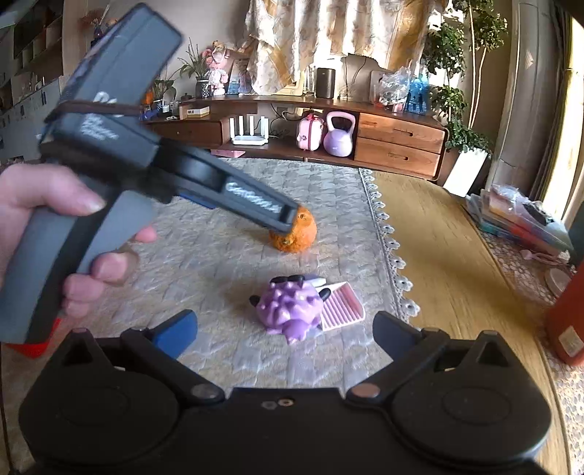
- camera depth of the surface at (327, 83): 5 feet
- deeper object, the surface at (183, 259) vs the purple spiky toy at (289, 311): The surface at (183, 259)
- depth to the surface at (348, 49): 4 feet
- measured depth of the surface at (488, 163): 4 feet
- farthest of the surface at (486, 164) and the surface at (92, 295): The surface at (486, 164)
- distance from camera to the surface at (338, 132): 5 feet
